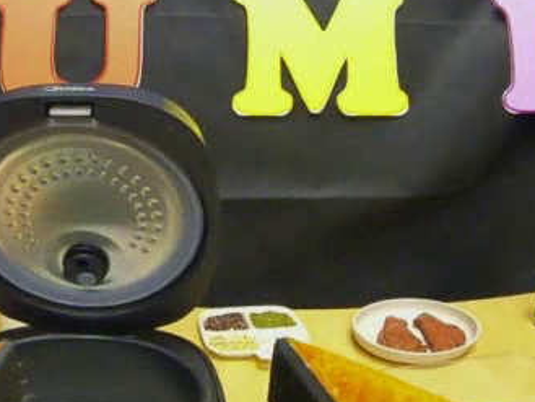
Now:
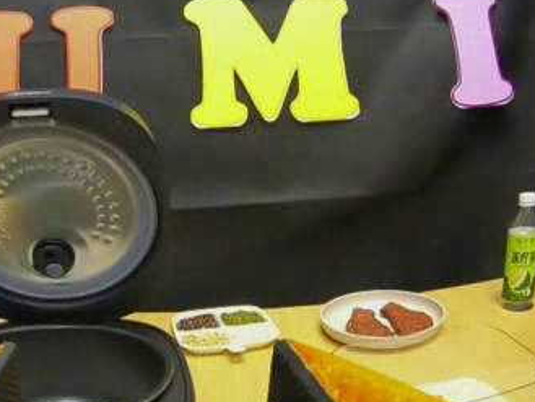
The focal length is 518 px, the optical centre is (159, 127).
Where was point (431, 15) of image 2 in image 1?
[489, 13]
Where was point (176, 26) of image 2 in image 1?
[222, 7]
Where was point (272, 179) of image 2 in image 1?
[313, 174]
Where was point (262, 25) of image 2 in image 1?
[313, 11]
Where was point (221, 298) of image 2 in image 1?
[251, 297]
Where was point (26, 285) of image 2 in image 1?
[55, 291]
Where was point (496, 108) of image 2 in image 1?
out of view
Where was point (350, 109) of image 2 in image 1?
[399, 106]
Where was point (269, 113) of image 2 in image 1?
[314, 104]
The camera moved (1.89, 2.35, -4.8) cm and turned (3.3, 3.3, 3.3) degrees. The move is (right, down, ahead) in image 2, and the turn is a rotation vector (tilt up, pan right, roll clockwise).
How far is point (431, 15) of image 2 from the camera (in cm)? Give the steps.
In image 1: (489, 13)
Lens distortion: too large to triangulate
Depth by eye ≈ 99.3 cm
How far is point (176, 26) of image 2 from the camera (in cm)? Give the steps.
In image 1: (222, 7)
Lens distortion: too large to triangulate
Depth by eye ≈ 103.1 cm
